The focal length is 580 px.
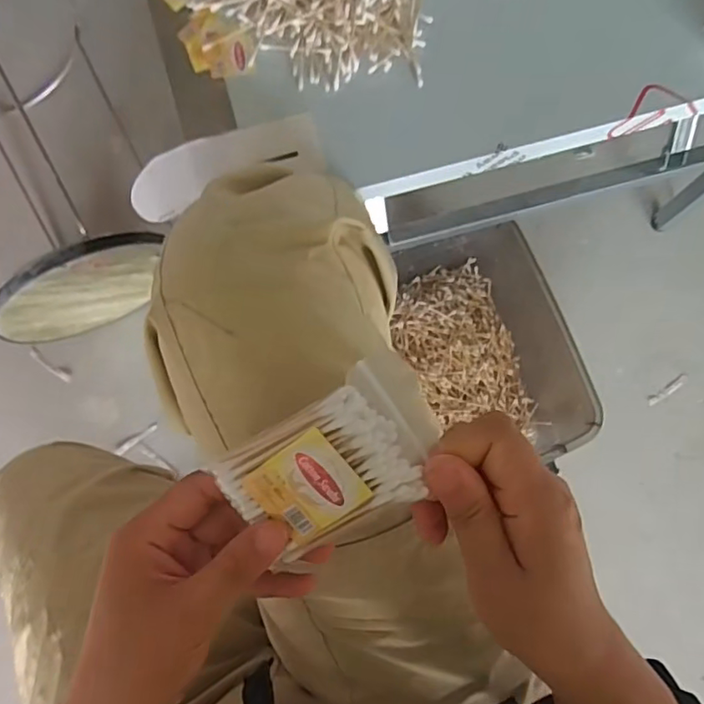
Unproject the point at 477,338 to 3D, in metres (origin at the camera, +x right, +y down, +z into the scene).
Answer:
(0.199, -0.018, 0.931)

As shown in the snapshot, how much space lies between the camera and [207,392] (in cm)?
30.9

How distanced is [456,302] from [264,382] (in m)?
0.68

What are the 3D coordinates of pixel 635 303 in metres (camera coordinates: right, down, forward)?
(0.481, -0.078, 1.005)

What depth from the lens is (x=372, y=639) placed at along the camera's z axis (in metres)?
0.32

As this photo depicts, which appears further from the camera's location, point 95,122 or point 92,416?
point 95,122

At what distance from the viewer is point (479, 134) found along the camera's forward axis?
2.298 ft

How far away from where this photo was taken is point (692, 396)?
972 mm

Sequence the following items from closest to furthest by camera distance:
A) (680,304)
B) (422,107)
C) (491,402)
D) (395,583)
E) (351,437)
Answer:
(351,437) < (395,583) < (422,107) < (491,402) < (680,304)

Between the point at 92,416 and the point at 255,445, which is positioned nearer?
the point at 255,445

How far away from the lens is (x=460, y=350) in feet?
3.02

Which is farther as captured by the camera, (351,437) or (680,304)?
(680,304)

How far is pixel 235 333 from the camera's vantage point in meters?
0.30

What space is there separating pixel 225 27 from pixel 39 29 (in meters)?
0.64

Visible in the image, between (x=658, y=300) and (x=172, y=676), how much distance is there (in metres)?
1.00

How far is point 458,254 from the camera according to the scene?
0.96 meters

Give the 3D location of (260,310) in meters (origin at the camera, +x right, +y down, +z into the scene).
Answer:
(-0.047, -0.021, 0.303)

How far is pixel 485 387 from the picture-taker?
3.070ft

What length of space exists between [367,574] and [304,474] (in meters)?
0.11

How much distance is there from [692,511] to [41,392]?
3.654 ft

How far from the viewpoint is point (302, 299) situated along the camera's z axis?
312 mm

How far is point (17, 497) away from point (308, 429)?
0.41 m

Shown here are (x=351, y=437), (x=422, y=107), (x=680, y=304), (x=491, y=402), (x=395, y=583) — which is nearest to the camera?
(x=351, y=437)
